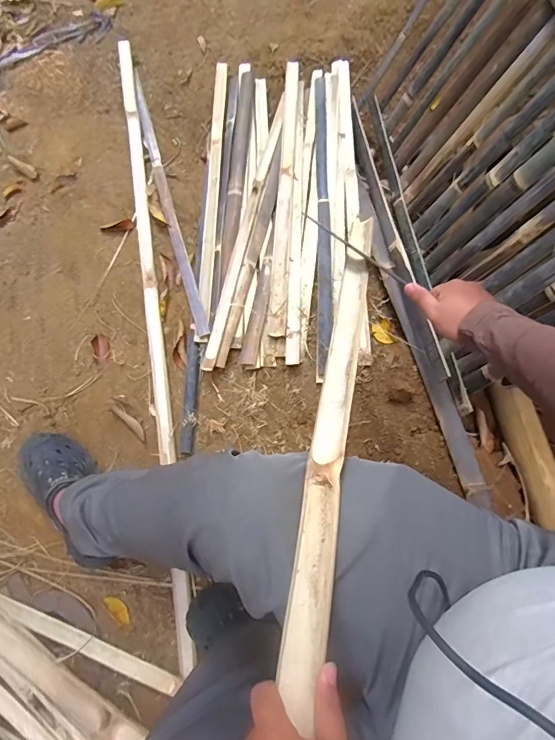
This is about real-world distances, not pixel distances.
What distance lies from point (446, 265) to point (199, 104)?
33.10 inches

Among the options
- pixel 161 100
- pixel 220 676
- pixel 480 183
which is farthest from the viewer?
pixel 161 100

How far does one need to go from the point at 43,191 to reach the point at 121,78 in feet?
1.336

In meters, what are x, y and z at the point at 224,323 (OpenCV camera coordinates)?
(-0.120, -0.107, 0.974)

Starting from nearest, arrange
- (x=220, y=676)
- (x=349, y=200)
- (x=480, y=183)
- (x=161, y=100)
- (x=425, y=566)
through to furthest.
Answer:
(x=425, y=566) < (x=220, y=676) < (x=480, y=183) < (x=349, y=200) < (x=161, y=100)

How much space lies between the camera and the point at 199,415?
0.923 metres

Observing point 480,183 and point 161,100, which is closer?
point 480,183

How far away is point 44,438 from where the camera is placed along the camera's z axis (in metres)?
0.850

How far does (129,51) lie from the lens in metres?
1.236

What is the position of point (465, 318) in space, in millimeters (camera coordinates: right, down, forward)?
(245, -68, 557)

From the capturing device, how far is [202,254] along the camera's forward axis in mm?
1038

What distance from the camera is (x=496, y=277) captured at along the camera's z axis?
793mm

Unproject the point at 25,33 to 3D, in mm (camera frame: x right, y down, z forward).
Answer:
(-751, -1000, 1272)

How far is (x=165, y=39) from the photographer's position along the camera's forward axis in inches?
50.16

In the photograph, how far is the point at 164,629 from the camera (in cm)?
80.6

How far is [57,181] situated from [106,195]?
0.147 m

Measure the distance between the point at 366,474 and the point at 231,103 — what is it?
1155 mm

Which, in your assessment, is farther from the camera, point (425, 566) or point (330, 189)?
point (330, 189)

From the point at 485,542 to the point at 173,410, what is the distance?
65.7 centimetres

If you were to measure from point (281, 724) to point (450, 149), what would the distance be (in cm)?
102.6

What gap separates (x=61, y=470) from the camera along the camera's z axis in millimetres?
828

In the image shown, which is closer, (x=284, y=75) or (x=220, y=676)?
(x=220, y=676)

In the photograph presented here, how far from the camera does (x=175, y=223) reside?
105.9cm
